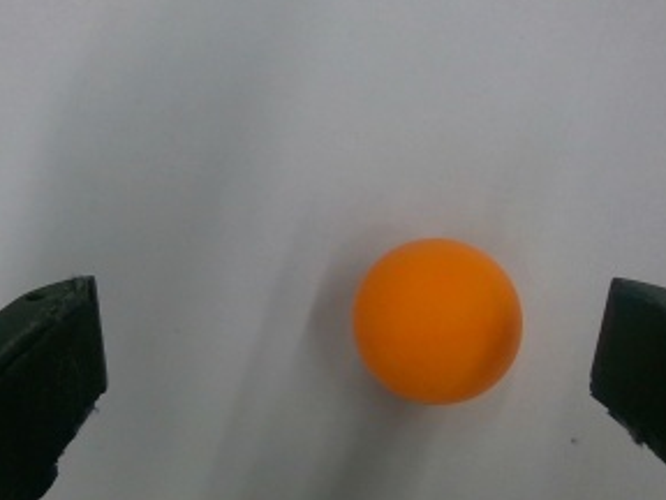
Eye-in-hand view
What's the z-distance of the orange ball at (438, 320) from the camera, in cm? 11.1
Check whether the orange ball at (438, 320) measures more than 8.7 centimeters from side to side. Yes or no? no
